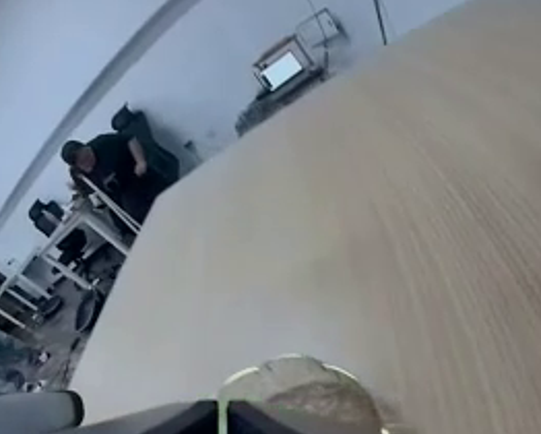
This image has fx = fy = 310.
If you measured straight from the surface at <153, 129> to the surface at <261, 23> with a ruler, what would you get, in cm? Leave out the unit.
139.2

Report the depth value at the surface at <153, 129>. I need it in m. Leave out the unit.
2.904

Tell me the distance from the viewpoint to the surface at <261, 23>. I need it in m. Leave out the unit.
2.341

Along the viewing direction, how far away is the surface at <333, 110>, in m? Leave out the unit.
0.583

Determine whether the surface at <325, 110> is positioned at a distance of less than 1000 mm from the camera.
Yes

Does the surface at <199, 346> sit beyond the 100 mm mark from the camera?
Yes

